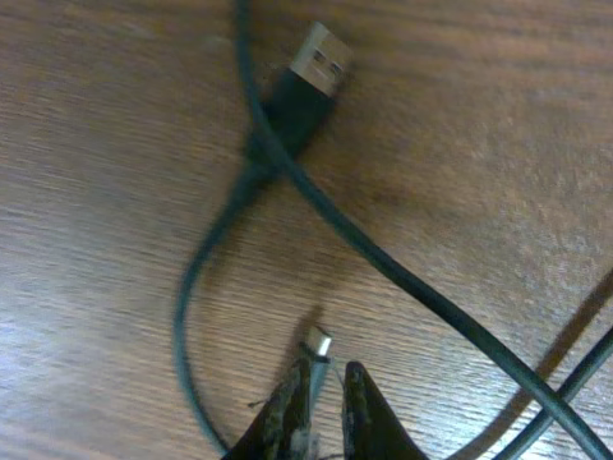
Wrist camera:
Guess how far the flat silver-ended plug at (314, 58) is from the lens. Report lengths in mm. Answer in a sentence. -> The flat silver-ended plug at (314, 58) is at a depth of 117 millimetres.
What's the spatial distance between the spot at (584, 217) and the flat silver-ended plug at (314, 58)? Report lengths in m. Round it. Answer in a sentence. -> As the crow flies, the spot at (584, 217) to the flat silver-ended plug at (314, 58) is 0.09 metres.
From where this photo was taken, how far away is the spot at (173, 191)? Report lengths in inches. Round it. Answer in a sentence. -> The spot at (173, 191) sits 5 inches from the camera.
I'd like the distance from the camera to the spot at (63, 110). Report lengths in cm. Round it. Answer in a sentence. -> The spot at (63, 110) sits 13 centimetres from the camera.
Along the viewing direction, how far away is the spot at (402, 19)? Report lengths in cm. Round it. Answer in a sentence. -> The spot at (402, 19) is at a depth of 11 centimetres.
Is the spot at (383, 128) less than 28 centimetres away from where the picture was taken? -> Yep
